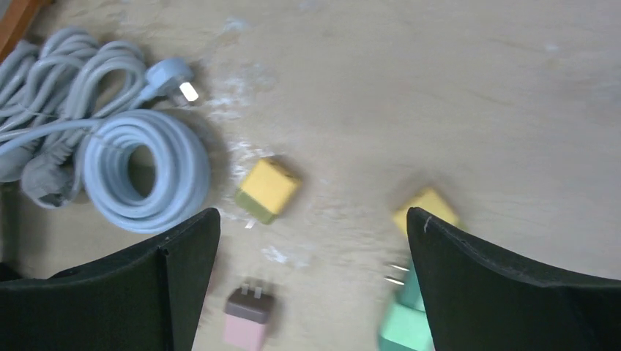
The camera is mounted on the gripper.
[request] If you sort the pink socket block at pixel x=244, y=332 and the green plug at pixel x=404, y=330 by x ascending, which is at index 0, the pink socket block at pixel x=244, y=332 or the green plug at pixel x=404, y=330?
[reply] the pink socket block
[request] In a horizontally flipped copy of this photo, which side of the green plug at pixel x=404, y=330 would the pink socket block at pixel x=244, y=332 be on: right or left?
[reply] right
